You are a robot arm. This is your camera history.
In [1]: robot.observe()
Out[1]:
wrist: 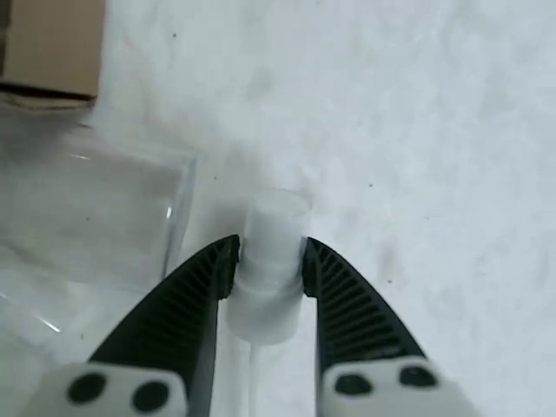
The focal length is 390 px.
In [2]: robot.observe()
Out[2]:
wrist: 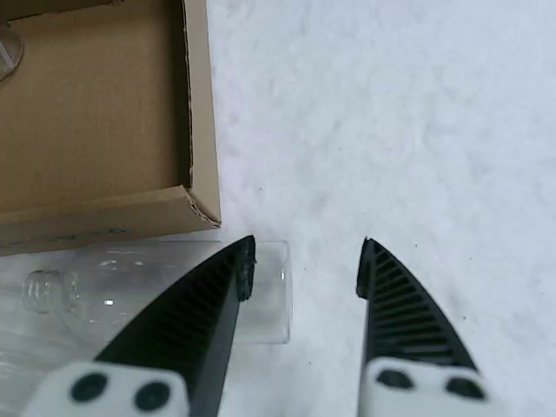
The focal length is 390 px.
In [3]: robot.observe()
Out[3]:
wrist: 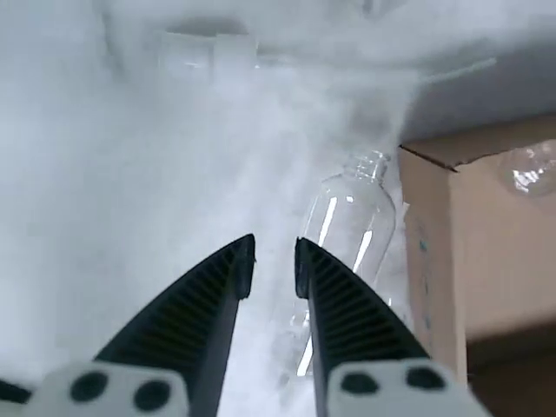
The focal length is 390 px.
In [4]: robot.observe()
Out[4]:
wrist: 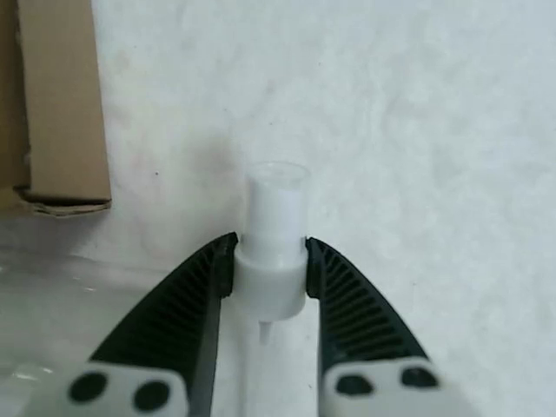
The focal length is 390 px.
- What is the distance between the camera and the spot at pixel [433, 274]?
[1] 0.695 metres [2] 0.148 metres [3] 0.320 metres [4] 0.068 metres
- 2
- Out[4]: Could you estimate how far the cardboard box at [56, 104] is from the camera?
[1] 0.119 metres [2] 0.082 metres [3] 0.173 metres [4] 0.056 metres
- 1
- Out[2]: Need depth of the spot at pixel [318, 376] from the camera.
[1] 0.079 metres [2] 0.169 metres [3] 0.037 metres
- 2
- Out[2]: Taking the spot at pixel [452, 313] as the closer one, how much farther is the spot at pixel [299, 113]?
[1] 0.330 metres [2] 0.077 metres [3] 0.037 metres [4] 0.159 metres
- 3
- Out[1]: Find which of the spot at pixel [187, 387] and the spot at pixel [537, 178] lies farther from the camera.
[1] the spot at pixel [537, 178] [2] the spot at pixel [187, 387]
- 1
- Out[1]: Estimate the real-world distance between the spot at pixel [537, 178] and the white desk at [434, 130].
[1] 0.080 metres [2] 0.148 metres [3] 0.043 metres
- 3
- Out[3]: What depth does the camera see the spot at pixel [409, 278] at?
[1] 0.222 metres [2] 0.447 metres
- 1
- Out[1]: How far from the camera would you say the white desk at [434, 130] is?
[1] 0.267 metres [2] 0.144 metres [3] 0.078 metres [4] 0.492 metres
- 2
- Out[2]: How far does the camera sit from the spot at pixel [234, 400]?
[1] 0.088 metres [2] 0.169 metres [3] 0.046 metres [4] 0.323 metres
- 2
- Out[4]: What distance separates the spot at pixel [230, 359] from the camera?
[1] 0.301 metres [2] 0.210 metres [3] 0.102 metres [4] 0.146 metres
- 4
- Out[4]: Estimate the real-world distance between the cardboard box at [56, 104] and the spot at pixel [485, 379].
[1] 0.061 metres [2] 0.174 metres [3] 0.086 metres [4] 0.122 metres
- 2
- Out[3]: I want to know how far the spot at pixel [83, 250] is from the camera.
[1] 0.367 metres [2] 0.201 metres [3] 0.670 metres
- 2
